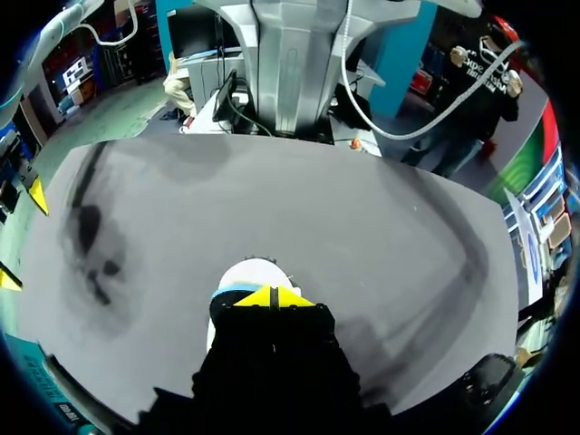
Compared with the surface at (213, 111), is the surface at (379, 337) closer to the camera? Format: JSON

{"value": true}

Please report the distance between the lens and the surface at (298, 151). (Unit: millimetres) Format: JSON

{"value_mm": 339}

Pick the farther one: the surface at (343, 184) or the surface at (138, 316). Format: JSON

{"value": "surface at (343, 184)"}

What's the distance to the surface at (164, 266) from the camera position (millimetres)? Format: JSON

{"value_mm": 218}

